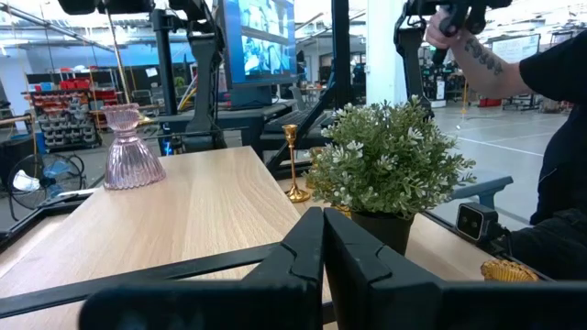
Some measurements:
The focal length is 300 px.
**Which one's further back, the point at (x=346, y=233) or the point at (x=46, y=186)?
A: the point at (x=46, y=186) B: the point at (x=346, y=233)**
A: the point at (x=46, y=186)

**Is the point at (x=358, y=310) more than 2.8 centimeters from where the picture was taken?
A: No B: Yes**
B: Yes

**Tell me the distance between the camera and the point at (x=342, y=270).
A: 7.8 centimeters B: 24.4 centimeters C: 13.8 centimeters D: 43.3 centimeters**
A: 7.8 centimeters

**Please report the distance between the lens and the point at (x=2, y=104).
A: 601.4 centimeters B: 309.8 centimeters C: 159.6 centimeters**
B: 309.8 centimeters

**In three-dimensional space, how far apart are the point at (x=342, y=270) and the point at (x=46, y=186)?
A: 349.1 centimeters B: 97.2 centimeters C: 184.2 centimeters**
A: 349.1 centimeters

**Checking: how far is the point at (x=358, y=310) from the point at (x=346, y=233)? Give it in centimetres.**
2.1 centimeters

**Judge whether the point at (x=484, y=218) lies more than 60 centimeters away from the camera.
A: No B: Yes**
A: No

